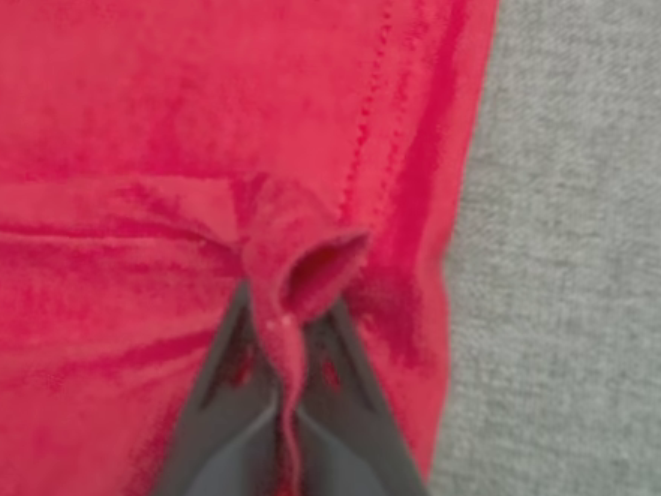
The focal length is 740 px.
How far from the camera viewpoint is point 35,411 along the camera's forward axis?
0.101 meters

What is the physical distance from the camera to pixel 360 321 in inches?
4.06

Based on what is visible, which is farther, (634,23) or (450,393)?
(634,23)

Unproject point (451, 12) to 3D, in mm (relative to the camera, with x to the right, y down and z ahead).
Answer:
(19, -38, 120)

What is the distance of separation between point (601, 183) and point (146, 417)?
0.239ft

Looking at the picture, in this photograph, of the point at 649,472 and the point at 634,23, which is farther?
the point at 634,23

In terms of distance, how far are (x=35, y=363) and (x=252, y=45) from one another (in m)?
0.061

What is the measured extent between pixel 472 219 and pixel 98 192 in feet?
0.185

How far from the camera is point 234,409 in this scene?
83mm

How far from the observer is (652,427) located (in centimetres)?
9.8

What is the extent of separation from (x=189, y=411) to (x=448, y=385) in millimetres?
37

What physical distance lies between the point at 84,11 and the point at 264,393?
0.079 metres

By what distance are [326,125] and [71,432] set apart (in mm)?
58

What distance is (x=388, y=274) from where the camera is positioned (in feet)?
0.340

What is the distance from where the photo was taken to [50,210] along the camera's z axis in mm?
110

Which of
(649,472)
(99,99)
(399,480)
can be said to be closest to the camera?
(399,480)

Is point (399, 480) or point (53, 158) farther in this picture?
point (53, 158)

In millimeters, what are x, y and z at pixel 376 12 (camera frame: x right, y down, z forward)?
(7, -38, 121)

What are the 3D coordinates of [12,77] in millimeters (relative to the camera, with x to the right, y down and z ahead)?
(-55, -29, 122)

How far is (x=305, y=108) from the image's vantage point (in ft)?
0.378

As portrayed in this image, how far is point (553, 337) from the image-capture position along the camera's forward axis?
0.103 metres

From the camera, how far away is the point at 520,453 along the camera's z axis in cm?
9.8

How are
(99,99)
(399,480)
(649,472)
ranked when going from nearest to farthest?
1. (399,480)
2. (649,472)
3. (99,99)
